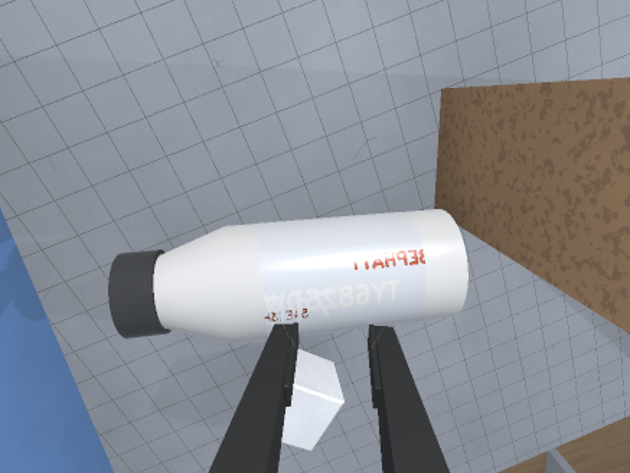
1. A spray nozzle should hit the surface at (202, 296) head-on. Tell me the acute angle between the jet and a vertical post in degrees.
26
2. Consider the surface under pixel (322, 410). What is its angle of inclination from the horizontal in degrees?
0
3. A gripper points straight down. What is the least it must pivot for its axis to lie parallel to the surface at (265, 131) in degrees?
90
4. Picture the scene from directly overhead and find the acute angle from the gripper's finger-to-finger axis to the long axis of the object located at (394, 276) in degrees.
3
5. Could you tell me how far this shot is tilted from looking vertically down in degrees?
20
